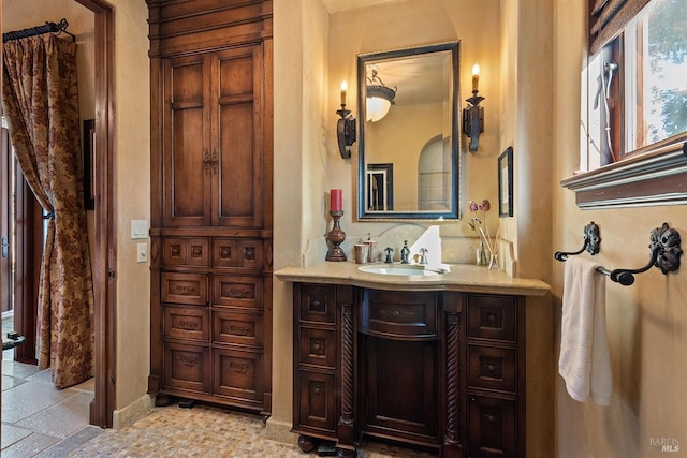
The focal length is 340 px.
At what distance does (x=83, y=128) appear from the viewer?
8.71ft

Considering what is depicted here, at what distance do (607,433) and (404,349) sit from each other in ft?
3.02

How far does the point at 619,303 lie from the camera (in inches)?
41.3

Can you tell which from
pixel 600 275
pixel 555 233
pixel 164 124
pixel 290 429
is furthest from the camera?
pixel 164 124

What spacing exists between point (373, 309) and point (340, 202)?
81cm

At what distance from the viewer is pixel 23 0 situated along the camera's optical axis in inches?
107

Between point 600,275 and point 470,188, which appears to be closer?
point 600,275

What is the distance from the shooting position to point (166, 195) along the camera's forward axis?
2.39m

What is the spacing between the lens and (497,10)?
2.10 meters

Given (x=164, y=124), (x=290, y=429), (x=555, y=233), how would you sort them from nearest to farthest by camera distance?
1. (x=555, y=233)
2. (x=290, y=429)
3. (x=164, y=124)

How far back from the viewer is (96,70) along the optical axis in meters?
2.13

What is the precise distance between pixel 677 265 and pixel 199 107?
2.50 meters

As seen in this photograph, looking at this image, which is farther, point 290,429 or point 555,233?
point 290,429

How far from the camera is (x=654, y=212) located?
2.81ft

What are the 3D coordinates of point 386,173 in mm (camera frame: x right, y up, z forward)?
(296, 381, 2330)

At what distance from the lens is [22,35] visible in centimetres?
263

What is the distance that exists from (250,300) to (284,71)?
1440mm

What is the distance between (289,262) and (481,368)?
1.16 metres

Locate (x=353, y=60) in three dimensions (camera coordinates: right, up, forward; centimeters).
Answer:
(7, 117, 237)

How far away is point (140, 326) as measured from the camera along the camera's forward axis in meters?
2.31

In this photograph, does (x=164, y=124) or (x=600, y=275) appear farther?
(x=164, y=124)

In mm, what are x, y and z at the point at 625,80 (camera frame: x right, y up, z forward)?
(904, 475, 1096)

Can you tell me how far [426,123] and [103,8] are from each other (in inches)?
83.6
